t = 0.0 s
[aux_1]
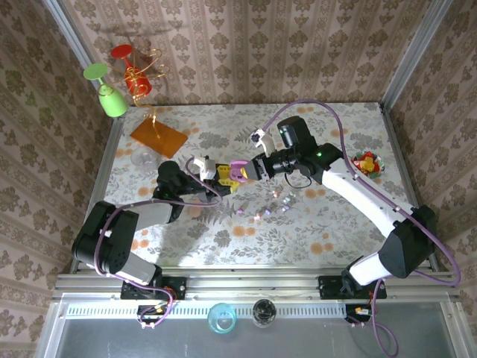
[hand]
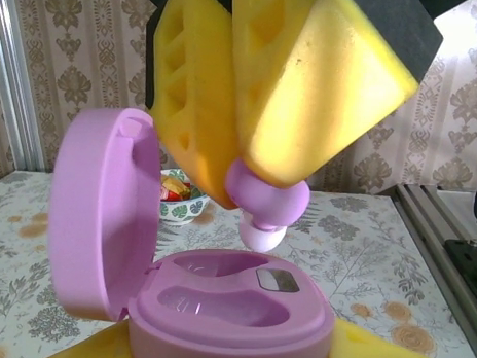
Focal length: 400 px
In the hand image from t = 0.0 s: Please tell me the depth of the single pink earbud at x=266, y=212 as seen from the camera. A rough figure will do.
9 cm

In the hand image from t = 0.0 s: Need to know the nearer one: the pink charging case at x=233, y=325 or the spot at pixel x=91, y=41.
the pink charging case at x=233, y=325

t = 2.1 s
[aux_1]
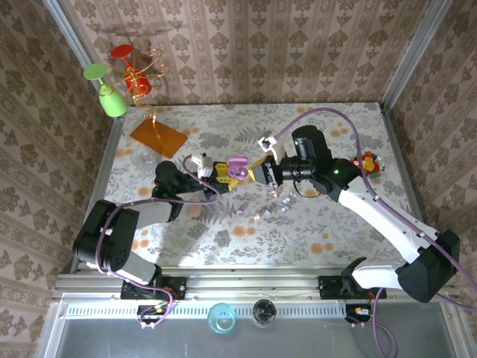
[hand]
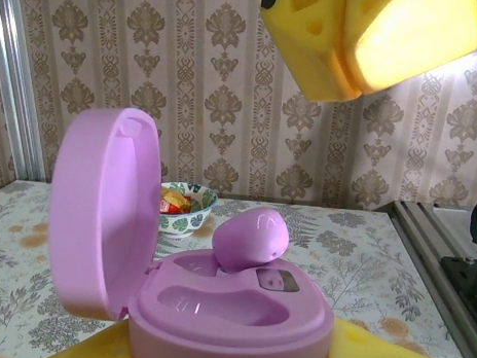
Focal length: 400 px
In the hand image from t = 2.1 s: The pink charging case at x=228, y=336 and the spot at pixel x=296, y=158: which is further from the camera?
the spot at pixel x=296, y=158

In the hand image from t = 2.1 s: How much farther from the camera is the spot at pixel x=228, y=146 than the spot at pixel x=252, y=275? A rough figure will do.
67 cm

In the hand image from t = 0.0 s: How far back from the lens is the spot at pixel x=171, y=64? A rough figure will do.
11 cm

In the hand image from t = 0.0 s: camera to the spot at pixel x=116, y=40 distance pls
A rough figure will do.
71 cm

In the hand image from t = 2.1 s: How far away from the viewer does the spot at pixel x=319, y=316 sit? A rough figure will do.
7 cm

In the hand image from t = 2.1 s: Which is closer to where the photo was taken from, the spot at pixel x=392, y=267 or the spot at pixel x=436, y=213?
the spot at pixel x=392, y=267

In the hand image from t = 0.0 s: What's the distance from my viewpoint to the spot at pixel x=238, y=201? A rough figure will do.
9 cm

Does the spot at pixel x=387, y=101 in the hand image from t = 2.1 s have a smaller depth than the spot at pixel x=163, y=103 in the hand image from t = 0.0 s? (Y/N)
N

